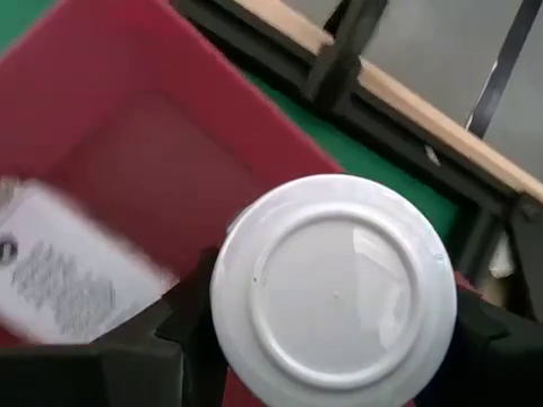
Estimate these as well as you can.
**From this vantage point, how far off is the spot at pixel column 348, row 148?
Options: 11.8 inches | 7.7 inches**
7.7 inches

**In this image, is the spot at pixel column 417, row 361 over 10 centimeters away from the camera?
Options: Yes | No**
No

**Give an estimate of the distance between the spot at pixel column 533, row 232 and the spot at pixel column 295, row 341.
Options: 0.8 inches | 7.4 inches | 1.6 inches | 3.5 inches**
7.4 inches

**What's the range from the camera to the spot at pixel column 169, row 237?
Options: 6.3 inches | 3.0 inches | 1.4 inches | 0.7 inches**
6.3 inches

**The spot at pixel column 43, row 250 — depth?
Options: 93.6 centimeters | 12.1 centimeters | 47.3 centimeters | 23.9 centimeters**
12.1 centimeters

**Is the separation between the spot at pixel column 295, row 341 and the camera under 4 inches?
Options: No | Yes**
Yes

